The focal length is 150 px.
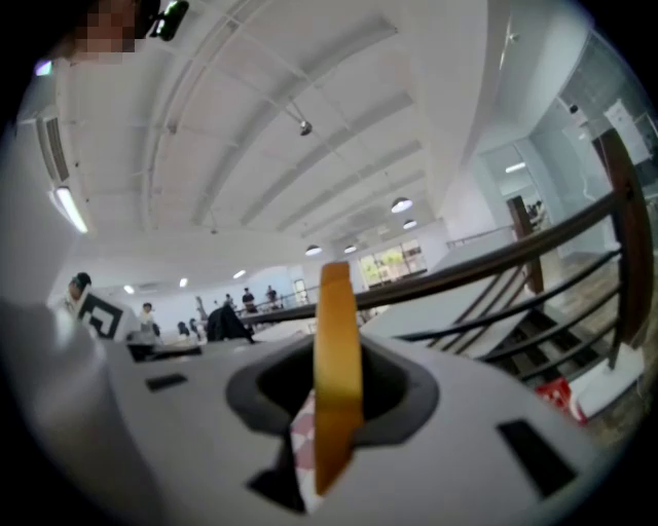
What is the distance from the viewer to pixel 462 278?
0.404 m

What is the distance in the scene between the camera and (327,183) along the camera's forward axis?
4058mm

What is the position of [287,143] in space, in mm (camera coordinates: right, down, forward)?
(-843, -2142, 2402)

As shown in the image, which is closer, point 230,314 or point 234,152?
point 230,314

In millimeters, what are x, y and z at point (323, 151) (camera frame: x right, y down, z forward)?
(-200, -2218, 2804)

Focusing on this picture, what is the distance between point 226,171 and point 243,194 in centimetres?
114.5

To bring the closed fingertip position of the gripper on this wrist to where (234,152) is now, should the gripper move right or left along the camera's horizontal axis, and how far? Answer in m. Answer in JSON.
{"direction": "left", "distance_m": 1.640}

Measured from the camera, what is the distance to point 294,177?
3.238m

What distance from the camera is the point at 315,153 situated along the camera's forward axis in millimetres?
2886

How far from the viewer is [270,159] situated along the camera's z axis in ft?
8.726

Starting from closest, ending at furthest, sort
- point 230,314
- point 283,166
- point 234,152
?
point 230,314 → point 234,152 → point 283,166

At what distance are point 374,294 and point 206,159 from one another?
3.241m

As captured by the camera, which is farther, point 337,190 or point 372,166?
point 337,190

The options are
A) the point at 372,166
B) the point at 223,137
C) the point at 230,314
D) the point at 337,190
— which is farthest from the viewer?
the point at 337,190

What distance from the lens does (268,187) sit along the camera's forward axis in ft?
11.443

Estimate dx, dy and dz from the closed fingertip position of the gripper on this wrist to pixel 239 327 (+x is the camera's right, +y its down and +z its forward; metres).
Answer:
(-0.604, 0.390, 0.761)

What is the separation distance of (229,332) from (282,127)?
2.909 m

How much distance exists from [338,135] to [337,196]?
1969mm

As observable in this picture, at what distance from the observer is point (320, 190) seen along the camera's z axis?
429.3 centimetres

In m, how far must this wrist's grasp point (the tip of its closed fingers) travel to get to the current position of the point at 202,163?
3.360

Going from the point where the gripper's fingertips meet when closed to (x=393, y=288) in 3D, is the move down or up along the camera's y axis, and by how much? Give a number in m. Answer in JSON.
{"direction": "down", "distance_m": 0.053}

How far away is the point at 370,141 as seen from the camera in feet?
9.176

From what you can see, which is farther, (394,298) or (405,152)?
(405,152)

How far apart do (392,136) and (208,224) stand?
5213 millimetres

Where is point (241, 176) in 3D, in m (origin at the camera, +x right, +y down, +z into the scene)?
(-1.934, -1.749, 2.745)

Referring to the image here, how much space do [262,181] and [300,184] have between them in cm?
95.9

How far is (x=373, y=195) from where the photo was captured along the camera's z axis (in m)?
4.966
